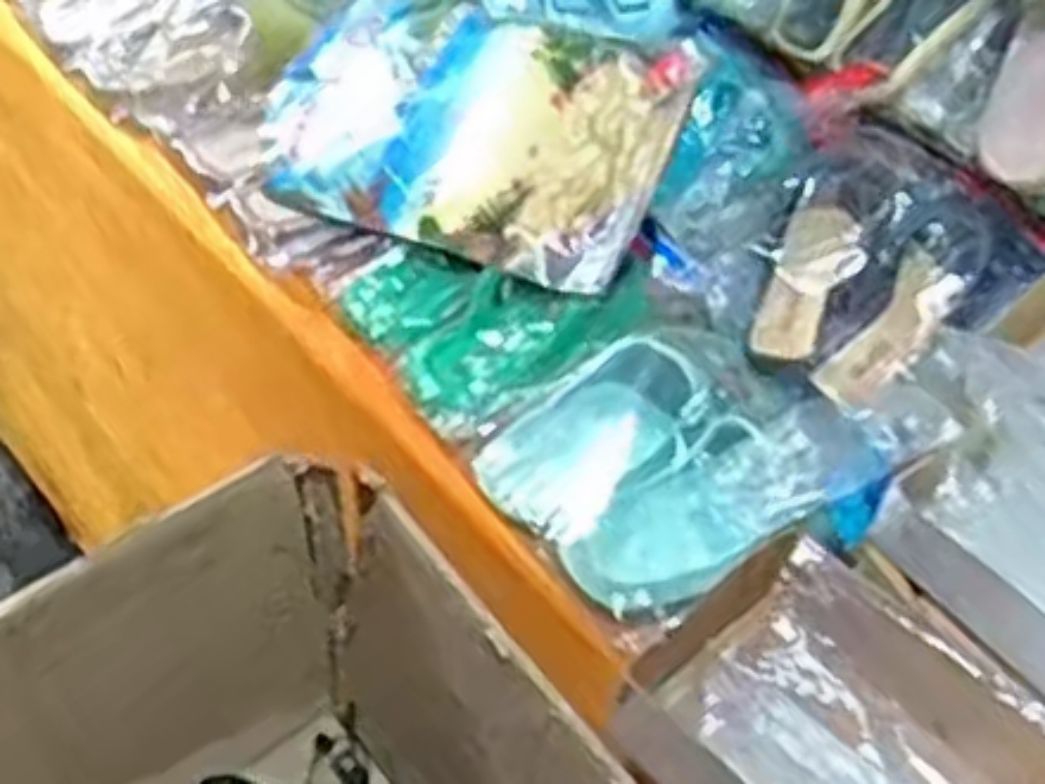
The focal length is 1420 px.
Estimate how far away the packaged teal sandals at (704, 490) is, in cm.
92.3
